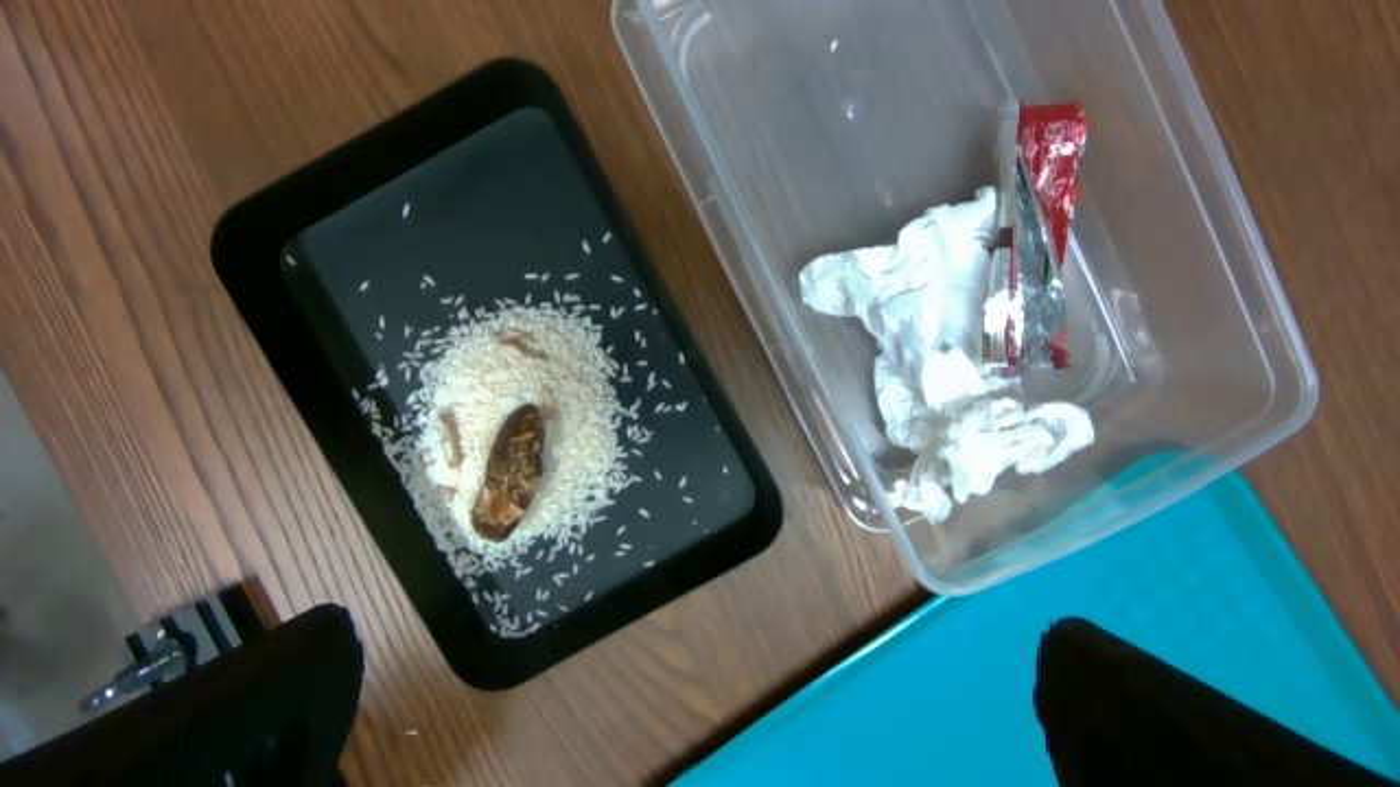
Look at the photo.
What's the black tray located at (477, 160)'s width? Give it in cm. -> 19.3 cm
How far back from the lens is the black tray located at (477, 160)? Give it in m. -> 0.368 m
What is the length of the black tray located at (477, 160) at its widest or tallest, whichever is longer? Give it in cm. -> 28.2 cm
